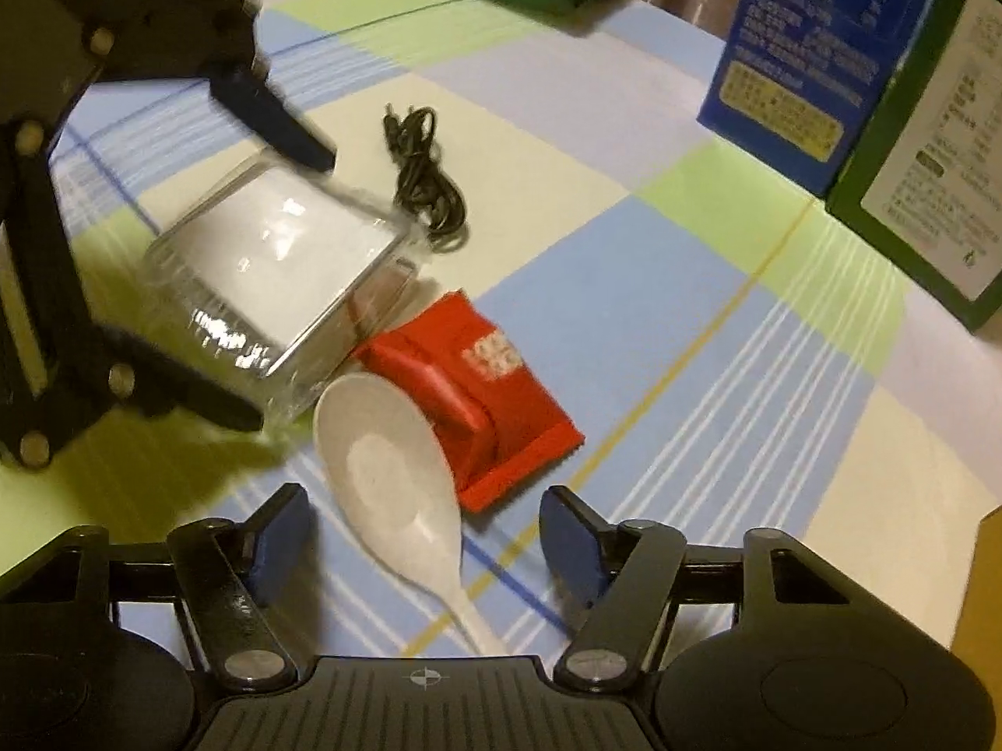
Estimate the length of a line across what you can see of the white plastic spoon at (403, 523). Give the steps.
Real size: about 2.9 cm
Opposite edges: (362, 541), (456, 501)
Size in pixels = sqrt((456 - 362)^2 + (541 - 501)^2) = 102 px
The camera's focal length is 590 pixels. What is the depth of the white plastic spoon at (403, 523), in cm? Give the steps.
Distance = focal length * real size / size in pixels = 590 * 2.9 / 102 = 16.8 cm
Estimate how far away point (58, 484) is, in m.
0.161
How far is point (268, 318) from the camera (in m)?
0.165
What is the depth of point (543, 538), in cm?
13.7
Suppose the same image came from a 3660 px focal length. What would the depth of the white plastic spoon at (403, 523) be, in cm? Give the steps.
Distance = focal length * real size / size in pixels = 3660 * 2.9 / 102 = 104.1 cm
